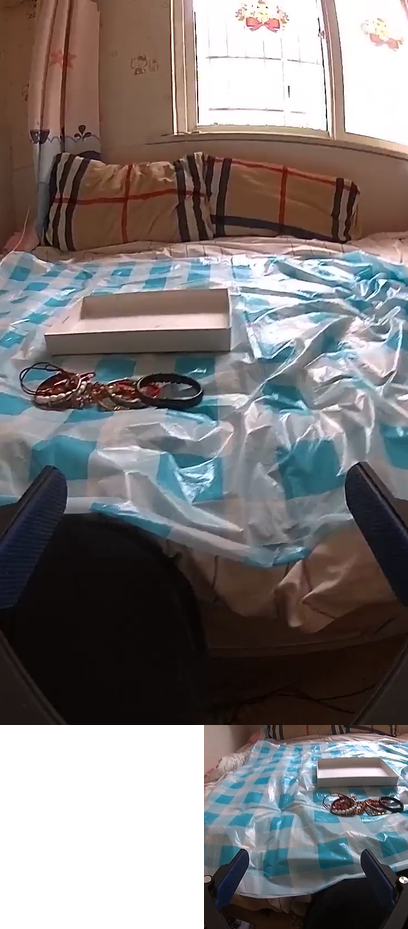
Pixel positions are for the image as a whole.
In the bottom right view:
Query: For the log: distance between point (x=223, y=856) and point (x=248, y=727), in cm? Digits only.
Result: 135.7
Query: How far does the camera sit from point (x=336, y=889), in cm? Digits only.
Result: 18.4
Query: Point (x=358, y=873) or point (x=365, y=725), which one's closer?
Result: point (x=358, y=873)
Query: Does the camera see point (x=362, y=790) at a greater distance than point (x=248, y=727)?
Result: No
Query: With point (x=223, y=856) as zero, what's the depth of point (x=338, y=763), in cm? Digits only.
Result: 27.3
